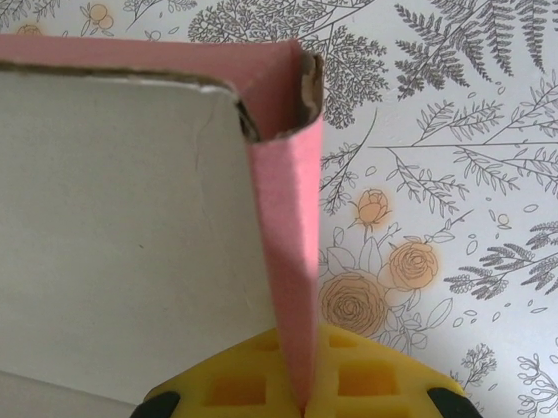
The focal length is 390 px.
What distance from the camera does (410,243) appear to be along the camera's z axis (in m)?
0.214

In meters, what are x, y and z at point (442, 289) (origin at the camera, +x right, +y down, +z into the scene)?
(0.091, 0.045, 0.213)

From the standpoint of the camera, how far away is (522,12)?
8.31 inches

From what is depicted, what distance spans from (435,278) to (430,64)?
0.120 meters

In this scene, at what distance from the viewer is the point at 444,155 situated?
21.3 cm

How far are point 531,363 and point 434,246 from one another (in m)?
0.084

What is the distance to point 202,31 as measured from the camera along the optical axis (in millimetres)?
223

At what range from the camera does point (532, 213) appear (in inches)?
8.27

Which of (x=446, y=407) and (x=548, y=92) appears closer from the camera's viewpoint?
(x=446, y=407)

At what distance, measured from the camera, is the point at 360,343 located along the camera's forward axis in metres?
0.080

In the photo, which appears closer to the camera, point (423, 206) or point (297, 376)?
point (297, 376)

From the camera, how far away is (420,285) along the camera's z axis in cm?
21.4

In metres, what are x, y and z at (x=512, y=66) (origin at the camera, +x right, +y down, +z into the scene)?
(0.132, -0.081, 0.211)

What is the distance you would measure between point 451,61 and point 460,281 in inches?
4.88

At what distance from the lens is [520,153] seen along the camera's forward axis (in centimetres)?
21.1

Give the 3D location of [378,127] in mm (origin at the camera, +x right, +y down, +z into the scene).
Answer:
(56, -46, 216)

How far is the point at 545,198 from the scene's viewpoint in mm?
210

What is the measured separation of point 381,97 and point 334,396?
186mm

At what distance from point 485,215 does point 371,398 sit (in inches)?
7.19

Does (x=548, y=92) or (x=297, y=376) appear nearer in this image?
(x=297, y=376)

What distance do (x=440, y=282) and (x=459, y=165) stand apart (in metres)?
0.066
